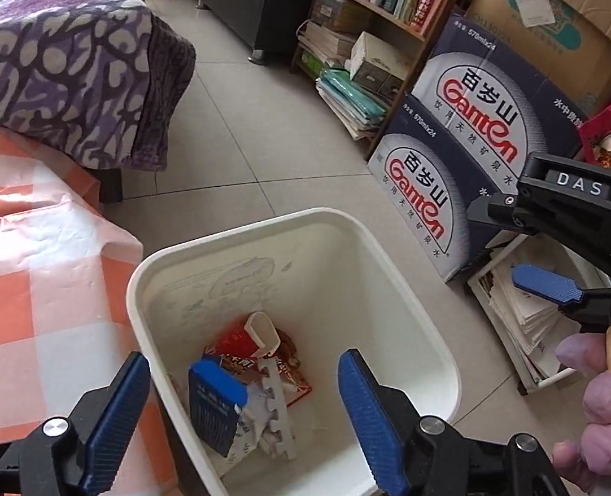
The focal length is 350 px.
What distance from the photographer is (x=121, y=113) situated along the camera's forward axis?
14.20 inches

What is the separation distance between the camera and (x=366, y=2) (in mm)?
764

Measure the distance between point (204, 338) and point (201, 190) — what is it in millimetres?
345

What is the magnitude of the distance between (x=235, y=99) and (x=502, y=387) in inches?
38.49

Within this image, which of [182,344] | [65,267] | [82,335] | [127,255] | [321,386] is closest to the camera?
[82,335]

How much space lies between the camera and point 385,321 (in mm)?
327

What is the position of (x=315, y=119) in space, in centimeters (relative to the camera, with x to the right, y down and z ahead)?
(3.9, -36.6, 95.1)

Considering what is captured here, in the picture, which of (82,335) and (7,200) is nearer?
(82,335)

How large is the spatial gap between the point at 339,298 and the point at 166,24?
0.446 m

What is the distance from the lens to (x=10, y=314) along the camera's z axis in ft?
0.549

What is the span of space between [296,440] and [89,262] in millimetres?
350

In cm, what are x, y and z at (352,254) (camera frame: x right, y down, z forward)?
(4.6, 0.6, 33.9)

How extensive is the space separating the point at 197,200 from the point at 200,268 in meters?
0.387

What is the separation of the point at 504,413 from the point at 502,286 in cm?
26.8

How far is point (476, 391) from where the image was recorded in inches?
23.45

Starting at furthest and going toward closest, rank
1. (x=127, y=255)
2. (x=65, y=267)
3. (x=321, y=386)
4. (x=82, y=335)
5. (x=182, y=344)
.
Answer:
(x=321, y=386)
(x=182, y=344)
(x=127, y=255)
(x=65, y=267)
(x=82, y=335)

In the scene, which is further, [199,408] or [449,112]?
[449,112]

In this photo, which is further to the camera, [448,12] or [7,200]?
[448,12]

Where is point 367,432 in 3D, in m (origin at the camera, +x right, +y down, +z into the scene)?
(0.019, 0.049, 0.084)

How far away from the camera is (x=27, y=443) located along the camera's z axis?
0.049 m

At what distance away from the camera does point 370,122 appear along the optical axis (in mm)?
811

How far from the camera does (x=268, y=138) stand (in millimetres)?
820

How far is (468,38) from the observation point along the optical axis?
1.797ft
